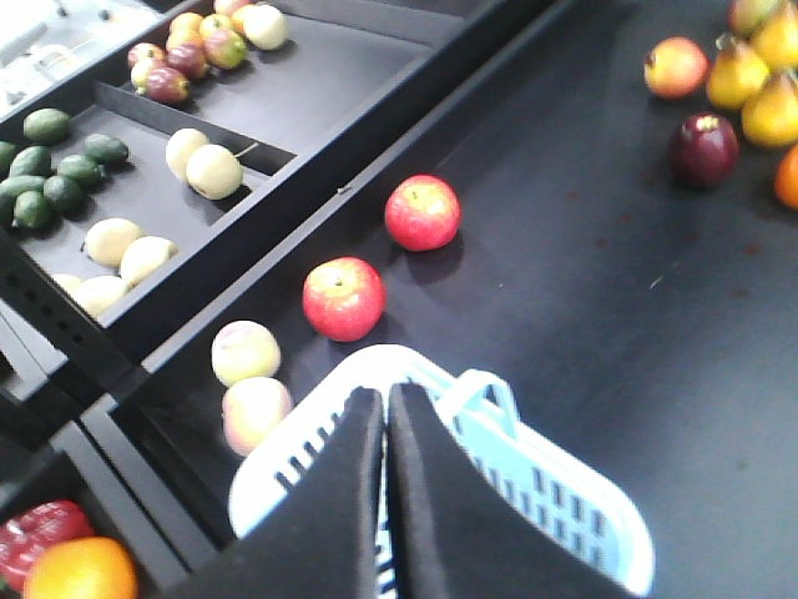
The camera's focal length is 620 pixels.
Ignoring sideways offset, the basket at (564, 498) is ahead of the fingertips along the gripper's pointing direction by 9.5 inches.
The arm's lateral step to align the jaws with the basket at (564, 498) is 5.0 inches right.
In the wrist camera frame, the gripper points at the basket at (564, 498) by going down.
